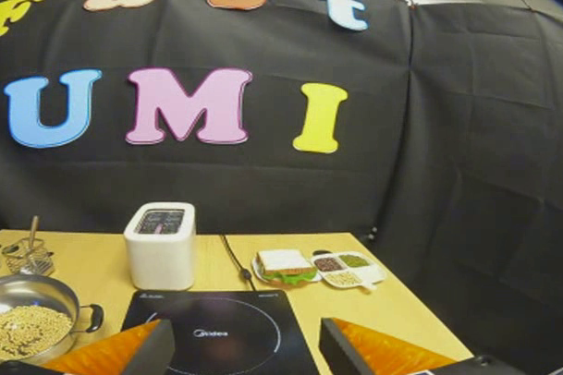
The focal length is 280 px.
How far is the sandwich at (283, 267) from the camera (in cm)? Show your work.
Actual size ≈ 12.1 cm
Endpoints: (257, 267), (314, 267)
Apparent size = 314 - 257 = 57 px
Distance from the camera = focal length × actual size / apparent size = 280 × 12.1 / 57 = 59.4 cm
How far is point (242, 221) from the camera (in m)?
1.018
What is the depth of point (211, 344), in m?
0.379
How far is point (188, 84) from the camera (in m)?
0.759
